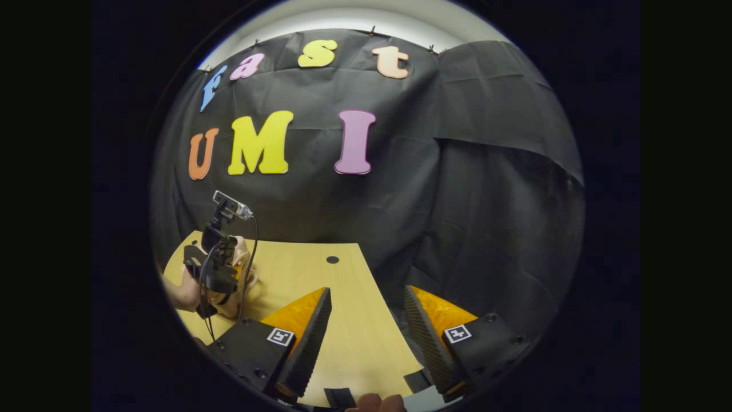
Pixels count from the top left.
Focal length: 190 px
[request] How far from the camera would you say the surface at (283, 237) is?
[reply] about 35.3 inches
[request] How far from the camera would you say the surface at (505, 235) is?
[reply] about 22.9 inches
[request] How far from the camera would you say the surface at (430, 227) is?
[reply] about 38.6 inches
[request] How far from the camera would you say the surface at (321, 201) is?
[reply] about 33.8 inches
